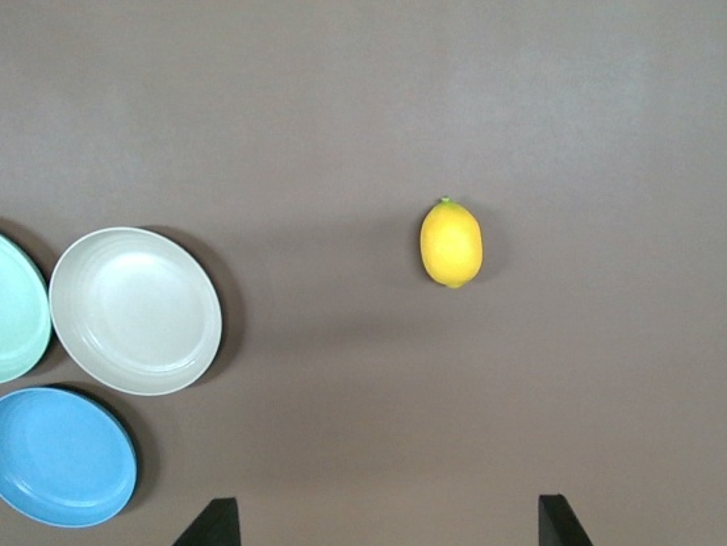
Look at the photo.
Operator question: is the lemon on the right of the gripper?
yes
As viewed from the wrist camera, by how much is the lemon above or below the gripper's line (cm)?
10.0 up
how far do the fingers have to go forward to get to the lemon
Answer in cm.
35.8
